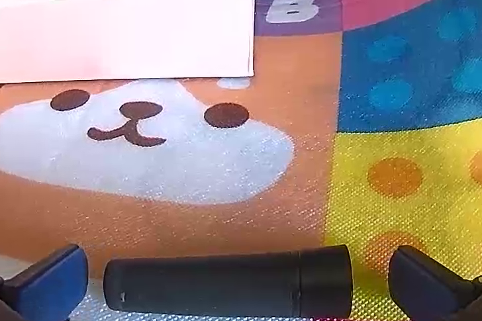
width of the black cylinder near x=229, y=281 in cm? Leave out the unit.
1.9

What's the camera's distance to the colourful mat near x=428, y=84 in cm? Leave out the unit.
23.4

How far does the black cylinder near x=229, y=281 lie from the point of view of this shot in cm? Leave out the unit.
14.3

